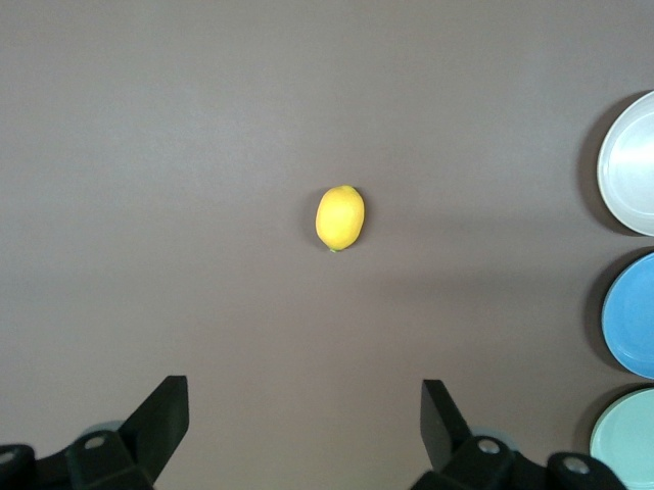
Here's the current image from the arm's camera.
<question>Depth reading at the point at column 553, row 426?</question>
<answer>24.2 in</answer>
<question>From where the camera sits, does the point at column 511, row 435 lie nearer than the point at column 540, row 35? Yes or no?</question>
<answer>no</answer>
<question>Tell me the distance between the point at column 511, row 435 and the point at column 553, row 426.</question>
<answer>2.6 in</answer>
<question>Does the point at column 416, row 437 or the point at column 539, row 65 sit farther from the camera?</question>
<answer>the point at column 416, row 437</answer>
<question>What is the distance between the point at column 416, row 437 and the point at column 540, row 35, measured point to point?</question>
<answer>23.9 in</answer>
